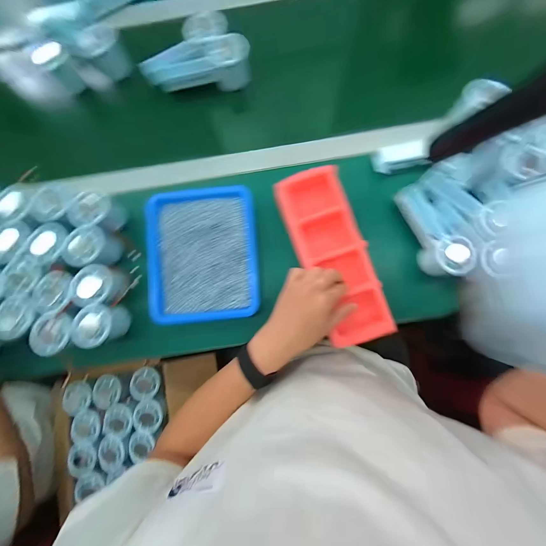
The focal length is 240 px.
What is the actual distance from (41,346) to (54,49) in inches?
18.97

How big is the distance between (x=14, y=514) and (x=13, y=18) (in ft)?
4.086

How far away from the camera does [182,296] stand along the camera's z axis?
406 mm

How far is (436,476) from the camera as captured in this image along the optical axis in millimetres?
178

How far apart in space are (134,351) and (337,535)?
1.697 feet

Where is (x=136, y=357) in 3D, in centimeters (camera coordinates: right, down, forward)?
(-30.9, 19.0, 54.9)

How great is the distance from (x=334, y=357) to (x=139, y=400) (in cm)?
38.3

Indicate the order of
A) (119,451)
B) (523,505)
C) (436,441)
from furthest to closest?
(119,451)
(436,441)
(523,505)

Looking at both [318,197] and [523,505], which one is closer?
[523,505]

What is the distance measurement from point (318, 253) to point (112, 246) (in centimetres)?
34.3

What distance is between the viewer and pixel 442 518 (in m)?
0.153

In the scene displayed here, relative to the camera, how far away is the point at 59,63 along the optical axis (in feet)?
1.416

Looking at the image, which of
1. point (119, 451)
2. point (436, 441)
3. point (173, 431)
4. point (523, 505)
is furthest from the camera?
point (119, 451)

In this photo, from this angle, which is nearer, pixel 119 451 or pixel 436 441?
pixel 436 441

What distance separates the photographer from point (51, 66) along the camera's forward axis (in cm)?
42.5

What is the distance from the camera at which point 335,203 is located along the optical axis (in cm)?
38.0

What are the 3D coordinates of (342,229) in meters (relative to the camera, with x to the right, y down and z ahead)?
(0.107, -0.067, 0.377)

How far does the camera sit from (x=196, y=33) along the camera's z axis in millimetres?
418

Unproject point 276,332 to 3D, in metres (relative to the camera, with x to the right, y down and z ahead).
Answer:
(0.004, 0.081, 0.327)

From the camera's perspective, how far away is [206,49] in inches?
16.48

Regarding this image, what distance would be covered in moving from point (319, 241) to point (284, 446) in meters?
0.269

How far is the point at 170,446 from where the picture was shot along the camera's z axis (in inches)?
12.89

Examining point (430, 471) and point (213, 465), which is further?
point (213, 465)
